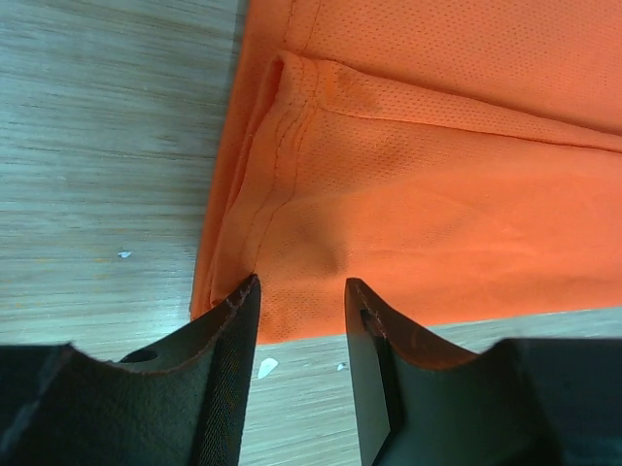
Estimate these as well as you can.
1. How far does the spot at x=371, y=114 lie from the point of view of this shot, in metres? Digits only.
0.120
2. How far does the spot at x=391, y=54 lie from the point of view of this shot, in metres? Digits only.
0.115
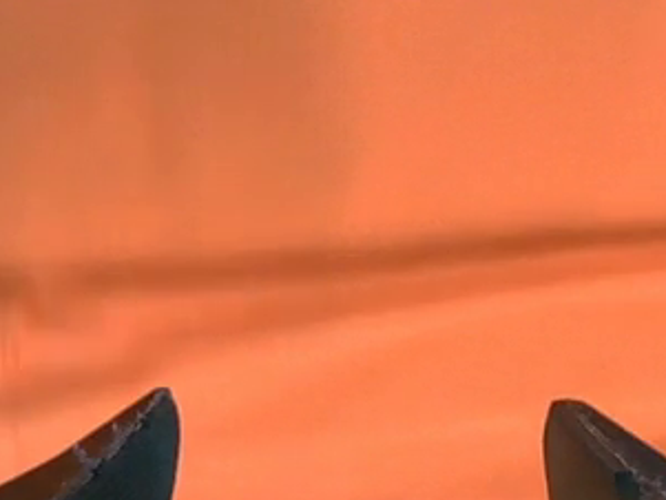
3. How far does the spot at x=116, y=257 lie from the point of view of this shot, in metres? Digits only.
0.225
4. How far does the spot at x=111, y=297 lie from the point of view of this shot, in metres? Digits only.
0.229
